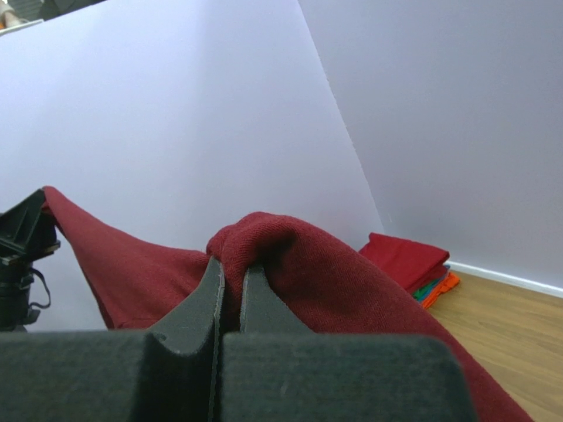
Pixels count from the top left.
In this image, the depth of the spot at 552,23 is roughly sixty-four centimetres.
A straight line from the spot at 552,23 to the spot at 322,324 would be seventy-three centimetres long.
The spot at 228,40 appears at a camera distance of ninety-five centimetres.
